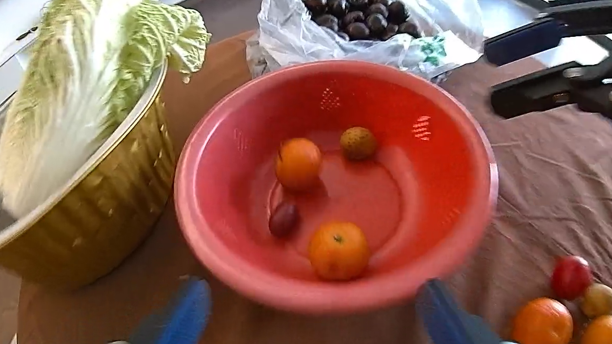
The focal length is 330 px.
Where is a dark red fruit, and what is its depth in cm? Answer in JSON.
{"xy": [284, 219], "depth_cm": 21.5}
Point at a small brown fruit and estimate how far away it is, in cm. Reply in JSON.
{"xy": [358, 143], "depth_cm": 24.3}
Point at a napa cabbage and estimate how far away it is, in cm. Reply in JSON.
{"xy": [76, 71], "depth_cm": 15.9}
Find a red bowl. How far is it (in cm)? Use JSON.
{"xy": [449, 155], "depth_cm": 20.5}
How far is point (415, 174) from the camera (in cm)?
23.5
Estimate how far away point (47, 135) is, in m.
0.159
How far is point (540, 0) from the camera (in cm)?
145.3
